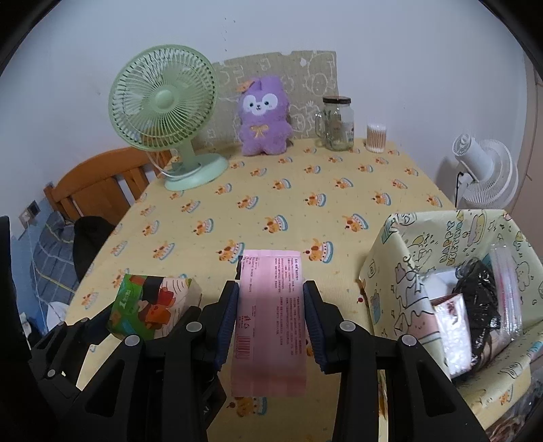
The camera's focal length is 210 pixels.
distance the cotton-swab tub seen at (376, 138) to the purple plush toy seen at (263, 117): 0.295 m
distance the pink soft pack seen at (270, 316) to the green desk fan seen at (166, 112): 0.370 m
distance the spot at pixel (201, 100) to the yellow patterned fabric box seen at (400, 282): 0.418 m
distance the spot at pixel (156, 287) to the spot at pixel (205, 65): 0.386 m
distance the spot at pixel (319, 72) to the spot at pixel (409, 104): 0.309 m
